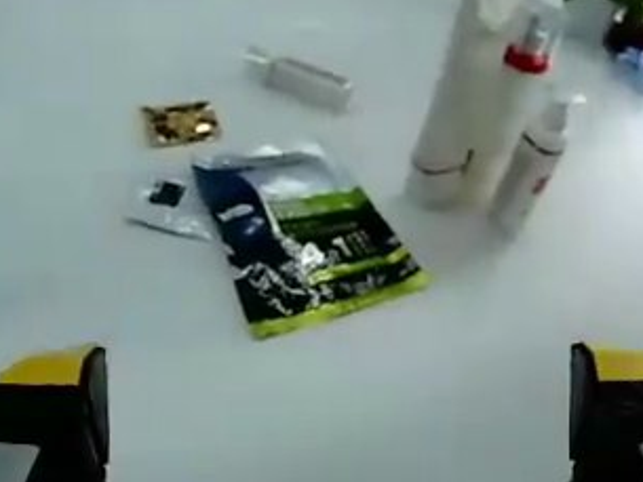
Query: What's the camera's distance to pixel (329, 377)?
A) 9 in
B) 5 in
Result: A) 9 in
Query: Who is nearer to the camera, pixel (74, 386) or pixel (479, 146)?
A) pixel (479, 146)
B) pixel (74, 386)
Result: B) pixel (74, 386)
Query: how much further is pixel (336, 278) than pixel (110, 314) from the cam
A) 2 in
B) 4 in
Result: A) 2 in
